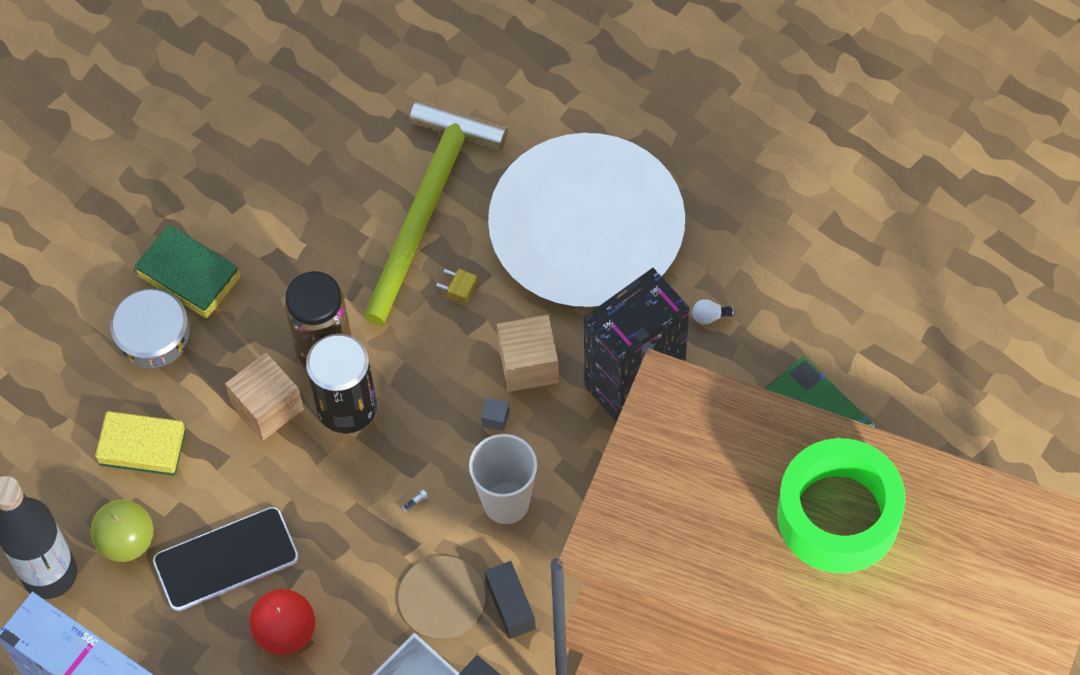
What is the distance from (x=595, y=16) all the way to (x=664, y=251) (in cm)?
32.9

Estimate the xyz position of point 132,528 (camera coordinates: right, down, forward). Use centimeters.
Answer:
(-42.7, 20.0, 275.3)

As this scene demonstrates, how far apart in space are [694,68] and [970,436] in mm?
548

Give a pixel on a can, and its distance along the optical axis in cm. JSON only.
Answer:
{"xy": [150, 327], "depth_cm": 287.7}

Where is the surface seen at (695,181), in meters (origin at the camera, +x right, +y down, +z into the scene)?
(0.177, -0.177, 2.982)

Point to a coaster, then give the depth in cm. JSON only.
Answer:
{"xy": [441, 597], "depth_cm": 276.8}

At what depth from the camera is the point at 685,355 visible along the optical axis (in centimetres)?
282.6

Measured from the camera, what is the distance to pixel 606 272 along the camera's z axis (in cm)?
292.9

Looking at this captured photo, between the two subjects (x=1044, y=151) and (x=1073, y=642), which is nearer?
(x=1073, y=642)

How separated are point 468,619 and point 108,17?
869mm

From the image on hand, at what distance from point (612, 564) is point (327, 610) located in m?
0.531

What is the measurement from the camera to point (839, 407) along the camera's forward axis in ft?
9.301

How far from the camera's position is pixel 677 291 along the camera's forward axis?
9.588 ft

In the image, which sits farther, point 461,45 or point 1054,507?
point 461,45

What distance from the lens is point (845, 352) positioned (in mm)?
2886

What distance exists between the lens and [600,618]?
2525mm

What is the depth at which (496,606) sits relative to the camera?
9.043 feet

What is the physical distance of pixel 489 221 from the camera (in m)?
2.941

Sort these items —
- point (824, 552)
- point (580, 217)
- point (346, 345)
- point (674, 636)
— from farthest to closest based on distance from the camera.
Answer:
point (580, 217) → point (346, 345) → point (674, 636) → point (824, 552)
